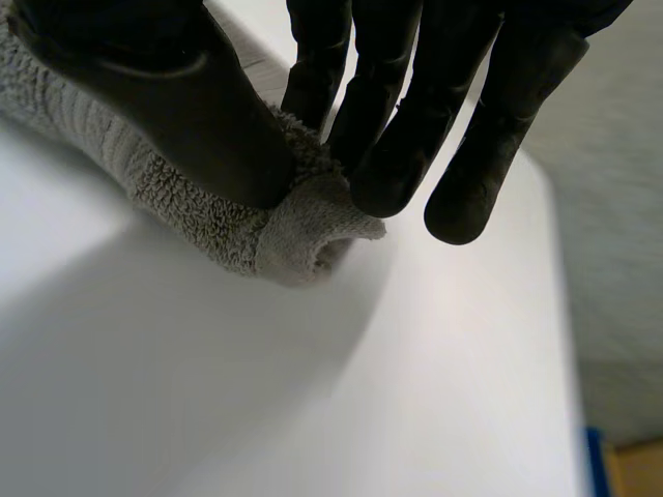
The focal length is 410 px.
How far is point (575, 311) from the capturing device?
2.314 feet

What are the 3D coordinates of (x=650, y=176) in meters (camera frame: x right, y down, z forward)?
(0.446, -0.095, 0.560)

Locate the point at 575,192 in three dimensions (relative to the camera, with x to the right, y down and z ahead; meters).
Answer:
(0.371, -0.080, 0.608)

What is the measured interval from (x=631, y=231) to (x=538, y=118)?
8.82 inches

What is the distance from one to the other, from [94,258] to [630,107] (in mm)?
641

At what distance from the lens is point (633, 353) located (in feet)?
2.315

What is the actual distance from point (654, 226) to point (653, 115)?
0.537 feet

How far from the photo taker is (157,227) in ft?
0.557

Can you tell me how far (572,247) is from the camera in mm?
652

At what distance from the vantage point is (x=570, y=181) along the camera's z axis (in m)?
0.604

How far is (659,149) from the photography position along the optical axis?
21.29 inches

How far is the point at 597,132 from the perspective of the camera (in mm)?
558

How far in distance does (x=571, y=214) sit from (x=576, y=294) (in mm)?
152

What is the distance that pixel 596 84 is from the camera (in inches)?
20.94

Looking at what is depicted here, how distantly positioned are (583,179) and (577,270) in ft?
0.524

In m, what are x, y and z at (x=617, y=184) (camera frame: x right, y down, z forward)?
(0.417, -0.087, 0.581)

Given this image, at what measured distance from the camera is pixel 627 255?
62.4 centimetres
